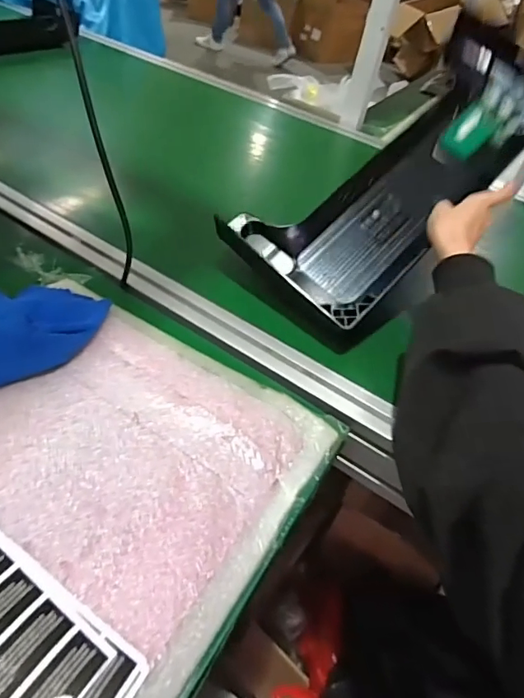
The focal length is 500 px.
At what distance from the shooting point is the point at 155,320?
0.547m

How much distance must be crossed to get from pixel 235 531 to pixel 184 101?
167.5 centimetres

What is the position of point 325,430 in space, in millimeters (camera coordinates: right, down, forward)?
(55, 70, 469)

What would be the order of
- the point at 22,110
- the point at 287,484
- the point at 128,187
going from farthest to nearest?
1. the point at 128,187
2. the point at 22,110
3. the point at 287,484

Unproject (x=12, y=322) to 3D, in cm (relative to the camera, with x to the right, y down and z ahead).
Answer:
(-23.0, -2.6, 45.1)

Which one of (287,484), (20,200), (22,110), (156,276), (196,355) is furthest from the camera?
(22,110)

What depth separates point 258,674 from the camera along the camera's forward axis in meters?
0.872

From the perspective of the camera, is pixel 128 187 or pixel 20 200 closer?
pixel 20 200

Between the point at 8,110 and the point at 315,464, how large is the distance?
3.181 feet

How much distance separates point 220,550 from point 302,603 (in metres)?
0.599

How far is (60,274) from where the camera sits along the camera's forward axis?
21.86 inches

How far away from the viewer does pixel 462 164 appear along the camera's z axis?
657 mm

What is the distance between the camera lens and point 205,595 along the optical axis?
1.167 ft

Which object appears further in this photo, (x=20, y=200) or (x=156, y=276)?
(x=20, y=200)

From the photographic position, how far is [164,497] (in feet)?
1.286

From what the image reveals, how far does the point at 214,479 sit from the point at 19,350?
20.5cm

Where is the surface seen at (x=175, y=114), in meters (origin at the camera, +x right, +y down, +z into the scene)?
(-0.319, -0.854, 1.703)

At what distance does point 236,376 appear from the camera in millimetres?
486

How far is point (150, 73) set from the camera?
1593 mm

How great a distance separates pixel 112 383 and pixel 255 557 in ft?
0.610

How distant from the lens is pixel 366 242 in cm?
60.7

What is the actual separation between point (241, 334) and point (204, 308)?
54 millimetres
